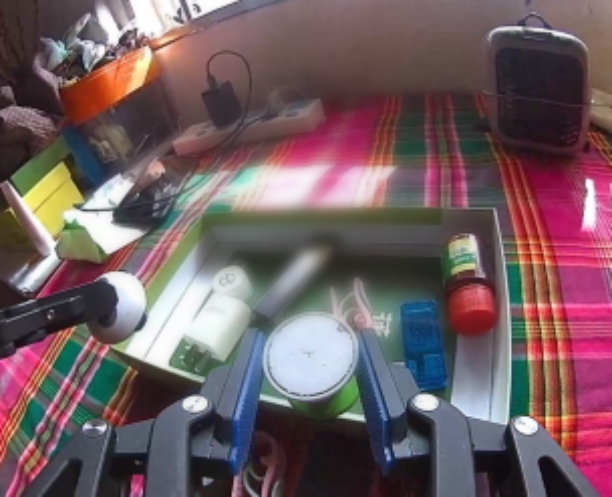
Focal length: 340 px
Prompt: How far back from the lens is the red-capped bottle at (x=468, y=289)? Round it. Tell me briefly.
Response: Roughly 17 cm.

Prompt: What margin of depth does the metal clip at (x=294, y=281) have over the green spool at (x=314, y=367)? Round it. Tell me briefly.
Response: Around 14 cm, I think.

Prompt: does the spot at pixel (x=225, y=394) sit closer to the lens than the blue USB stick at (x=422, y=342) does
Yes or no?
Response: Yes.

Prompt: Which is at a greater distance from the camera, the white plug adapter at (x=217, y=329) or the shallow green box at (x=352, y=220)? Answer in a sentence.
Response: The shallow green box lies farther out.

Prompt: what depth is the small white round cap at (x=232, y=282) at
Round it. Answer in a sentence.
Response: It's about 24 cm away.

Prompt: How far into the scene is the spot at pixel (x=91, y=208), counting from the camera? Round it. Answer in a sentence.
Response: It's about 37 cm away.

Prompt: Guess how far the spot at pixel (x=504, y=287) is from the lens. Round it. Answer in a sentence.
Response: That's 16 cm.

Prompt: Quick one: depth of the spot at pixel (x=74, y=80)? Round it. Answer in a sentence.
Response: I'd say 46 cm.

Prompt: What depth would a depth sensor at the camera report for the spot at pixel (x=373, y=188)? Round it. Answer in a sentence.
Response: The camera is 32 cm from the spot at pixel (x=373, y=188).

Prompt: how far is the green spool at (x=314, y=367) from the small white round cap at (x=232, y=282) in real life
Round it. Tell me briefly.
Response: About 15 cm, straight-line.

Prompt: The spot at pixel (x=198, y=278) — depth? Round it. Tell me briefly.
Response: Depth: 29 cm.

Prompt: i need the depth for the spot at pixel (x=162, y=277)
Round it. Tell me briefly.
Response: Close to 25 cm.

